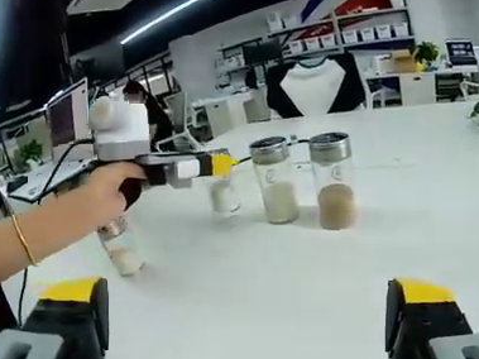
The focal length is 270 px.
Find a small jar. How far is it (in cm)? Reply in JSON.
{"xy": [268, 152], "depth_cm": 36.0}
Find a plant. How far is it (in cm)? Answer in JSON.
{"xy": [425, 53], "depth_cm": 225.5}
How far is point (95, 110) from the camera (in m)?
0.254
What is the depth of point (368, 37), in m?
4.045
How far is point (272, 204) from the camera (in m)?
0.387
